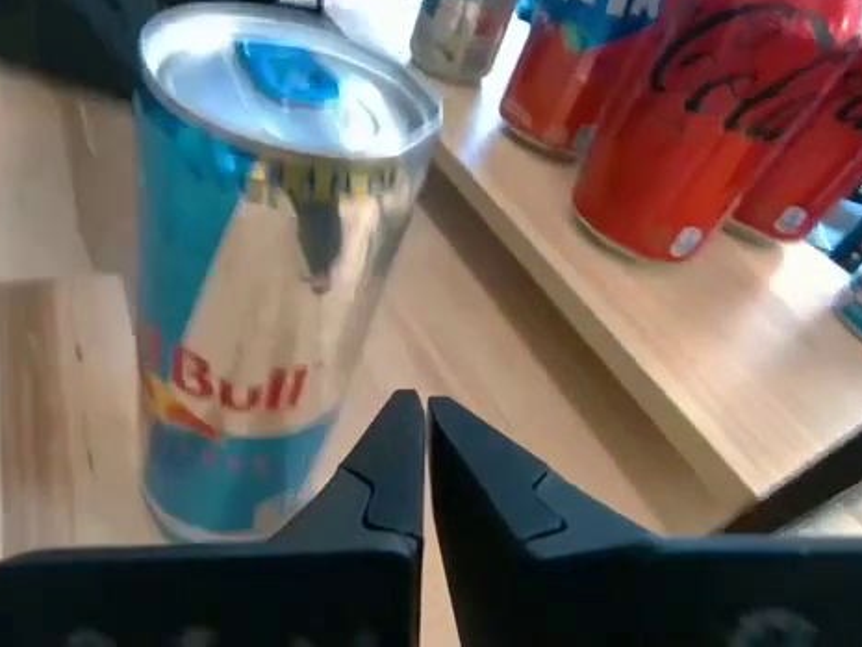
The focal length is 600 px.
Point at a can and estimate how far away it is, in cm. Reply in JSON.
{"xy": [271, 258], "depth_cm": 10.2}
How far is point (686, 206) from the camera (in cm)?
24.6
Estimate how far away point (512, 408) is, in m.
0.25
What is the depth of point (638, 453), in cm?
25.1
